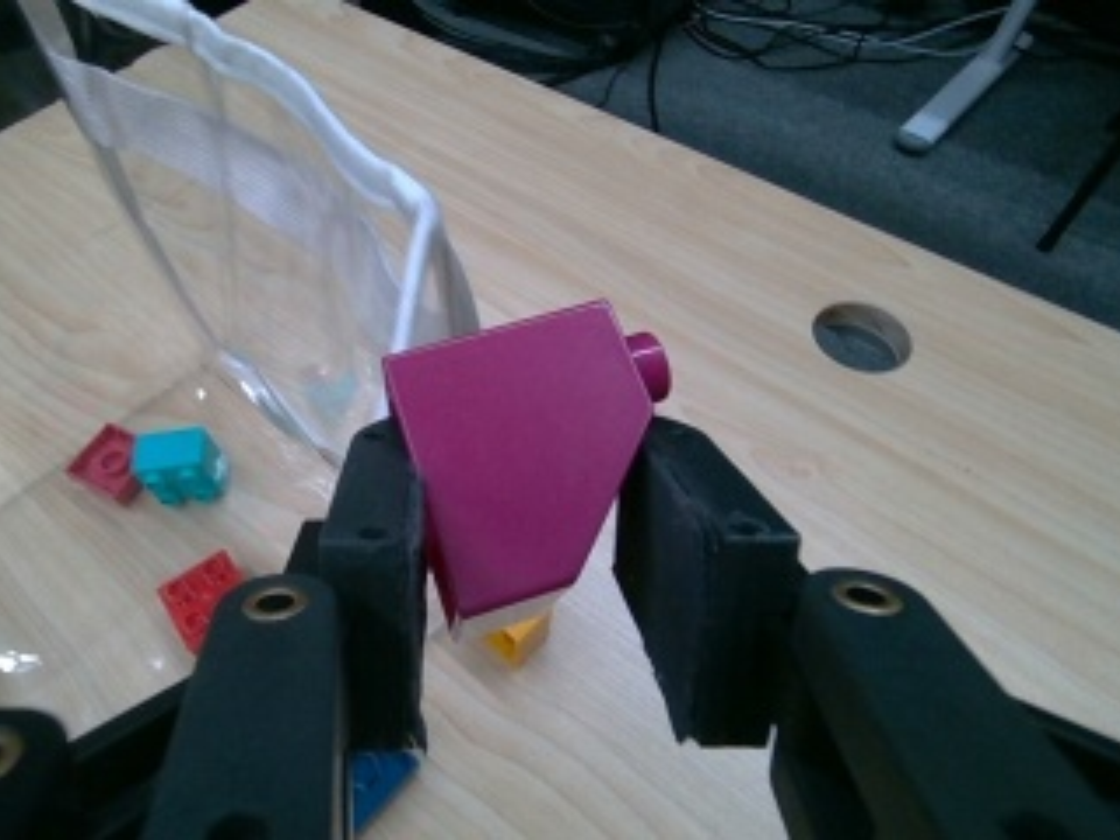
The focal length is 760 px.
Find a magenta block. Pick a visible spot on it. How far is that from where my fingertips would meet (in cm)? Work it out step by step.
Where the fingertips would meet: pixel (517, 465), depth: about 11.2 cm
Magenta block: pixel (523, 400), depth: about 9.5 cm
Ahead = object depth - fingertip depth = 9.5 - 11.2 = -1.7 cm
Right of the fingertips: about -0.1 cm
Down from the fingertips: about -0.9 cm
Distance = sqrt(ahead^2 + right^2 + down^2) = sqrt((-1.7)^2 + (-0.1)^2 + (-0.9)^2) = 1.9 cm
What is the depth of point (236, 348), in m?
0.410
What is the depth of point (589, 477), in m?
0.093
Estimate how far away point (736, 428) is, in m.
0.368
